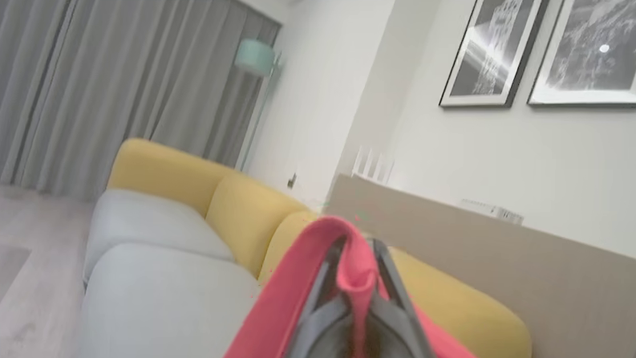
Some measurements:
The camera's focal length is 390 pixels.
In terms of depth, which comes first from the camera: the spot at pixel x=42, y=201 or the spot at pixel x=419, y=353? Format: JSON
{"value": "spot at pixel x=419, y=353"}
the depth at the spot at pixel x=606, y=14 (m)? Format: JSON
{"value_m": 1.32}
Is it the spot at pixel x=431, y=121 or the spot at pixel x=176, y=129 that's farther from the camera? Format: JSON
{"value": "spot at pixel x=176, y=129"}
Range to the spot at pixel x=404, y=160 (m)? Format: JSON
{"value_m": 2.07}
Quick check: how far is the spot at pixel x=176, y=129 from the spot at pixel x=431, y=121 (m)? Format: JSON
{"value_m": 2.48}
